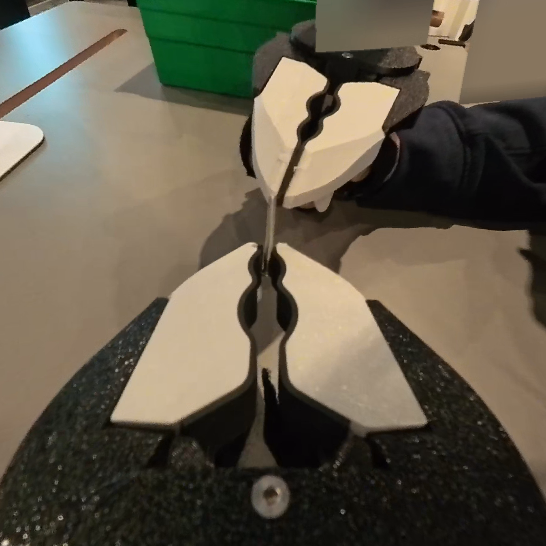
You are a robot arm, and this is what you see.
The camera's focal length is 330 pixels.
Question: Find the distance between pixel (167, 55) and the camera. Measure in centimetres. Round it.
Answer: 37 centimetres.

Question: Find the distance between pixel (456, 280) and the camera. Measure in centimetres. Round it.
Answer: 23 centimetres.

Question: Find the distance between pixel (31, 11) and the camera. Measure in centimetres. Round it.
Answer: 293 centimetres.

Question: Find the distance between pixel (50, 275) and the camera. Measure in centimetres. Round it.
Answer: 20 centimetres.

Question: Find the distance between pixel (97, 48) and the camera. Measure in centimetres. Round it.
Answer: 47 centimetres.

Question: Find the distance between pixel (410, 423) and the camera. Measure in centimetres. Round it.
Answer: 6 centimetres.

